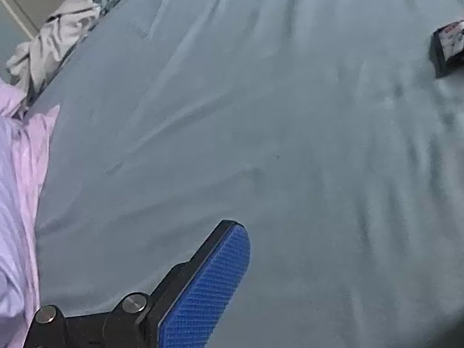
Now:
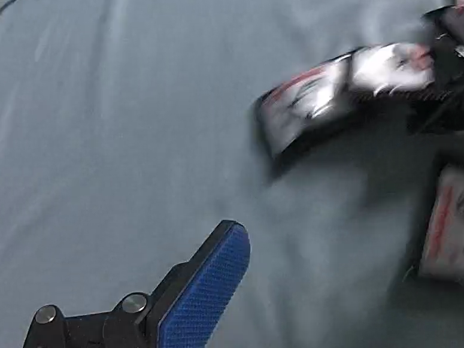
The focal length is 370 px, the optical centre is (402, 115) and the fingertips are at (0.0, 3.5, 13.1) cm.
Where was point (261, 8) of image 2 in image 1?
out of view
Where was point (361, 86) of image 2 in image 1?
out of view
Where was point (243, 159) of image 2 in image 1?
[423, 64]
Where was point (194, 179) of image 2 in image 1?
[381, 74]
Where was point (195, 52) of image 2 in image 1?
[385, 2]
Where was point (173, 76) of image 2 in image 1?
[366, 15]
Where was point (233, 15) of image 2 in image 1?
out of view
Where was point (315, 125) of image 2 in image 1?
out of view
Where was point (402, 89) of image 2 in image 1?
out of view
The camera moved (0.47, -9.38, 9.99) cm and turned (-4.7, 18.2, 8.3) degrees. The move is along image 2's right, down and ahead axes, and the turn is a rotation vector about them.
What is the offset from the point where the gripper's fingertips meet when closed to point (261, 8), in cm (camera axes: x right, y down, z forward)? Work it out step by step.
Match in image 1: out of view, so can't triangulate
Depth by eye ≈ 28.2 cm
Right of the camera ≈ -11.6 cm
Down from the camera ≈ -8.9 cm
From the fingertips = (right, down, depth) - fingertips = (-11.6, -8.9, 28.2) - (0.0, 3.5, 13.1) = (-11.6, -12.4, 15.1) cm
Between the fingers? no
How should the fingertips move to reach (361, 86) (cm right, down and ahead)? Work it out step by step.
Match in image 1: out of view, so can't triangulate
Depth by eye ≈ 21.1 cm
Right of the camera = (x - centre x) * depth / focal length = (361 - 402) * 21.1 / 370 = -2.3 cm
Down from the camera = (y - centre y) * depth / focal length = (86 - 115) * 21.1 / 370 = -1.7 cm
From the fingertips = (right, down, depth) - fingertips = (-2.3, -1.7, 21.1) - (0.0, 3.5, 13.1) = (-2.3, -5.2, 8.0) cm
Between the fingers? no
